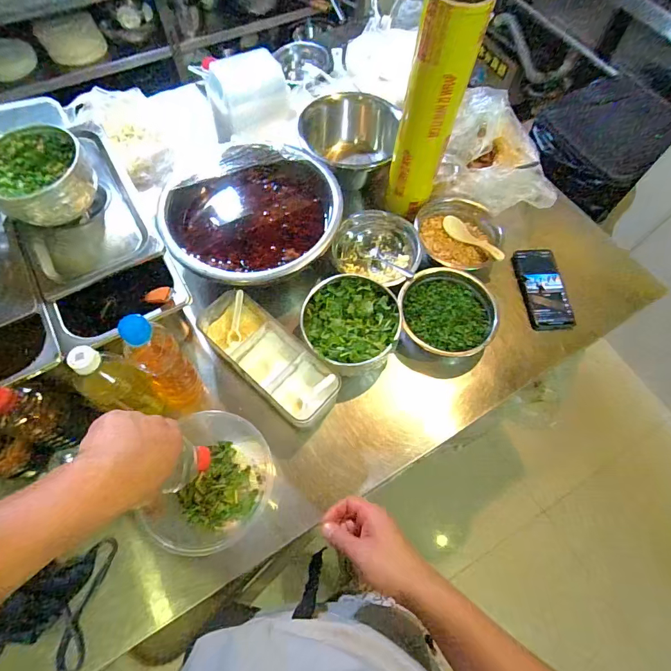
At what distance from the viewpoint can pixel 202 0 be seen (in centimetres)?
170.1

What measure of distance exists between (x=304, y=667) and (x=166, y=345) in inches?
15.73

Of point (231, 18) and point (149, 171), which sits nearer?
point (149, 171)

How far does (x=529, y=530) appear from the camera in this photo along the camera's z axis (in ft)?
4.594

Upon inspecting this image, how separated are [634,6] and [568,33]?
262 millimetres

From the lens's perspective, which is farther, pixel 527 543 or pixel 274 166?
pixel 527 543

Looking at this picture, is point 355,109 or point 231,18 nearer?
point 355,109

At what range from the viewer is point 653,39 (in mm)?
1449

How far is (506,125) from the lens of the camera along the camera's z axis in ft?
2.880

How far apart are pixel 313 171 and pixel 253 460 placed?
0.508 m

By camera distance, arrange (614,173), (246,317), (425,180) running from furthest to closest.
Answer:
1. (614,173)
2. (425,180)
3. (246,317)

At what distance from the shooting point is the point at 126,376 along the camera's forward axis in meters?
0.524

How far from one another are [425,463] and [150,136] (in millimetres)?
1397

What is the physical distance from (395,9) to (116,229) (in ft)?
3.380

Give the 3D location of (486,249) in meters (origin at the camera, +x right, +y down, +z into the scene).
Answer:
(0.273, -0.156, 0.732)

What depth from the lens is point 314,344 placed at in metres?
0.628

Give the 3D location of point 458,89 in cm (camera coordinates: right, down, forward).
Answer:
(17.6, -35.3, 58.0)

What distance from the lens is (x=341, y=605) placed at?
1.823ft

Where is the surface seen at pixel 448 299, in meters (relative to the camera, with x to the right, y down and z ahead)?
(0.192, -0.062, 0.685)

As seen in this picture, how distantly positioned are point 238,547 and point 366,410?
27.5 centimetres

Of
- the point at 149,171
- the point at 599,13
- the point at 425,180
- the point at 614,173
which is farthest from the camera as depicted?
the point at 599,13

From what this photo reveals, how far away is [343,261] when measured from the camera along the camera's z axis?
75.6 centimetres

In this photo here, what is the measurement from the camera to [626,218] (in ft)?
4.785
